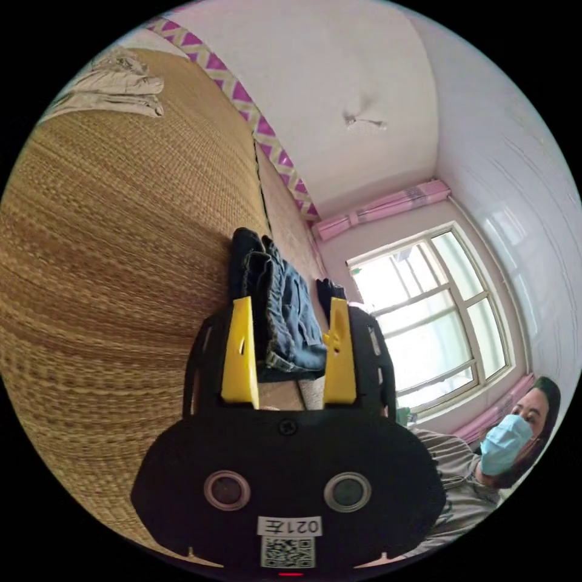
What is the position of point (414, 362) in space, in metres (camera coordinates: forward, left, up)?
(2.428, -2.127, -1.146)

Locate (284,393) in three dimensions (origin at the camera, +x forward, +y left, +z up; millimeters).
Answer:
(466, 26, -291)

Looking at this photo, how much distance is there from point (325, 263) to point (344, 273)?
0.43 metres

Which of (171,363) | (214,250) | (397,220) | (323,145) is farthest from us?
(397,220)

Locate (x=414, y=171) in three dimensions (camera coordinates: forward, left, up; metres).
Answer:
(2.458, -2.576, 2.643)

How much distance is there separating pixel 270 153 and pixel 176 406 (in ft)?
9.74

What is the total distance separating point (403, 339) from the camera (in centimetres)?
262.3

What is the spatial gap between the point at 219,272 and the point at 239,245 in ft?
0.27

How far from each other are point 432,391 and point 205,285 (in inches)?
140.97

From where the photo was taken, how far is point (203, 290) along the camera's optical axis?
0.959 feet

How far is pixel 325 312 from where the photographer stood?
1.38m

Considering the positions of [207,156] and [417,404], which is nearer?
[207,156]

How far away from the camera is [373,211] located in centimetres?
292.9

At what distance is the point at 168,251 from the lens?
23.8cm

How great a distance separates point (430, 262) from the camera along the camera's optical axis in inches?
107.07

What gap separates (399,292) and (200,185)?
11.075 ft

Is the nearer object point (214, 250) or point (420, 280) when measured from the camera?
point (214, 250)

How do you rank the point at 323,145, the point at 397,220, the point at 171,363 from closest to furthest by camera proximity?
the point at 171,363 < the point at 323,145 < the point at 397,220

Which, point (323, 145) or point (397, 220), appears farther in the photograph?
point (397, 220)

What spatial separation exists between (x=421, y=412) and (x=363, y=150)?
4625 mm

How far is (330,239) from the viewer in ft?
11.12

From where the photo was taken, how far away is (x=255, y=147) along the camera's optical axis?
4.835ft

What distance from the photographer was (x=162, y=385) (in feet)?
0.52
